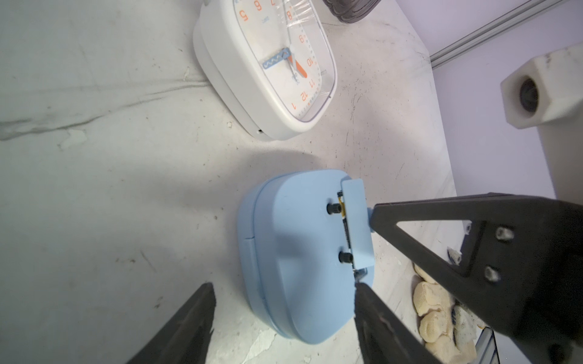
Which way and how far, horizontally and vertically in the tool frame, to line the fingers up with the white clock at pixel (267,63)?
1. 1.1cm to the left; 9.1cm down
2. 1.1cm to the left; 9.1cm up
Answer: 2
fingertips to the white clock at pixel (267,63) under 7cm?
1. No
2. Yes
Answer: 1
